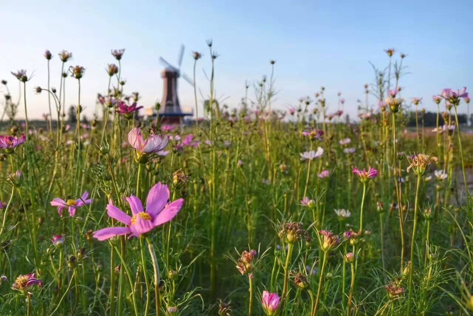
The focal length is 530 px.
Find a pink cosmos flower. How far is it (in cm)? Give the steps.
Pixel: (140, 215)
Opposite edges: (94, 235), (181, 198)
Apparent span = sqrt((181 - 94)**2 + (235 - 198)**2) = 95 px
True span ~ 7.6 cm
Distance = focal length * true span / apparent span = 530 * 7.6 / 95 = 42.4 cm
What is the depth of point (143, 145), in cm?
47.5
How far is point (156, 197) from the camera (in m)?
0.45
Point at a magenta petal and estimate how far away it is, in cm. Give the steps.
Pixel: (111, 232)
Opposite edges: (94, 235), (129, 229)
Apparent span = sqrt((129 - 94)**2 + (235 - 229)**2) = 36 px
True span ~ 2.8 cm
Distance = focal length * true span / apparent span = 530 * 2.8 / 36 = 41.2 cm
